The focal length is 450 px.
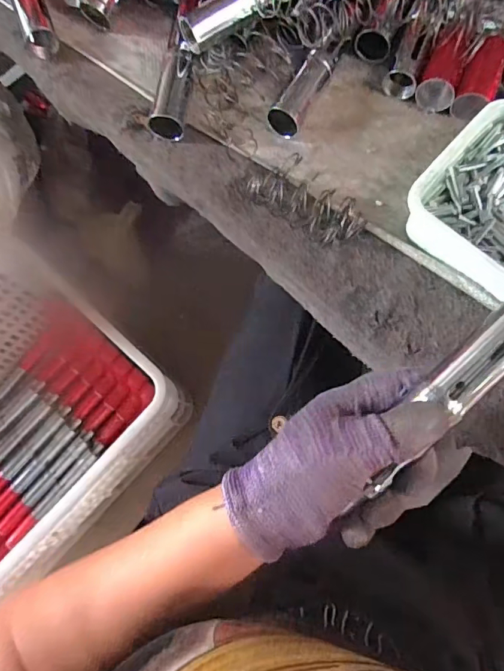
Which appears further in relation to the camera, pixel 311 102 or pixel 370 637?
pixel 311 102

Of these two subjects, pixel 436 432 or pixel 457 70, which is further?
pixel 457 70

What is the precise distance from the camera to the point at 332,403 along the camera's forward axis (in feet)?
0.81

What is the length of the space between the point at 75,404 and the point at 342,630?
27.43 inches

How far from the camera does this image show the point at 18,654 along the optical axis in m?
0.25

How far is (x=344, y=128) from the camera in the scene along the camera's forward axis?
0.37m

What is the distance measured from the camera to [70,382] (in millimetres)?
865

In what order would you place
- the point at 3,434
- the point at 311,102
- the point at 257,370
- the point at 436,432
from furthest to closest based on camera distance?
the point at 3,434, the point at 257,370, the point at 311,102, the point at 436,432

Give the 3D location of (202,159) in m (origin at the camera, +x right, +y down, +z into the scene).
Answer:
(-0.040, -0.144, 0.369)

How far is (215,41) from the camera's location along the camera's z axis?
14.43 inches

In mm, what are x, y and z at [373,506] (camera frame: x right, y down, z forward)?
(66, 94, 245)

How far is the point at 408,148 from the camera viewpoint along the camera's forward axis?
37.1cm

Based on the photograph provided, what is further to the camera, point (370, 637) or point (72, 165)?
point (72, 165)

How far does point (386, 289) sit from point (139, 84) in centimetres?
27.4

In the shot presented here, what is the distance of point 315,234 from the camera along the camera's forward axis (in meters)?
0.35

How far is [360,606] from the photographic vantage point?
1.007 feet

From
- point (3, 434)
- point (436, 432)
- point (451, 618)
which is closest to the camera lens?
point (436, 432)

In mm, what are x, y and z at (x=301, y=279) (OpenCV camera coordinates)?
(38, -42, 341)

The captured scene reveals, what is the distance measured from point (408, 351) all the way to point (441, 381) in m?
0.09

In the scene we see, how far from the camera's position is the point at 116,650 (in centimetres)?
25.0

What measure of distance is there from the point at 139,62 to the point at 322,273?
24.9cm

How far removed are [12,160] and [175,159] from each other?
1.139 feet

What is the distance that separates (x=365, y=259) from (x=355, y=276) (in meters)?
0.02
